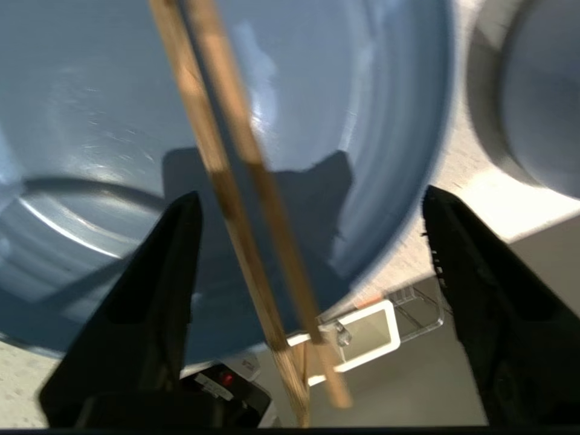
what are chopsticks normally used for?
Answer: picking up food to eat
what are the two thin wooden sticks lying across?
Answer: the big blue dish
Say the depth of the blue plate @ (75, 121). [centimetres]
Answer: ~14.1 cm
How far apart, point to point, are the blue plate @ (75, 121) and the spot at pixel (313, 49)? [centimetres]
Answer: ~9.6 cm
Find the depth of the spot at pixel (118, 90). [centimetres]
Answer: ~14.3 cm
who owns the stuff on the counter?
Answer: can't tell from the photo
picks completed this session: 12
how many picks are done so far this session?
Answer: 12 picks
